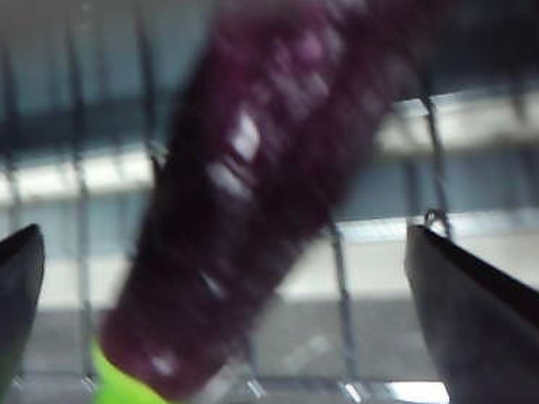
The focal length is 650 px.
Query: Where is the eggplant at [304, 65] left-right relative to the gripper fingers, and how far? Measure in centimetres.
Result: 1.2 centimetres right.
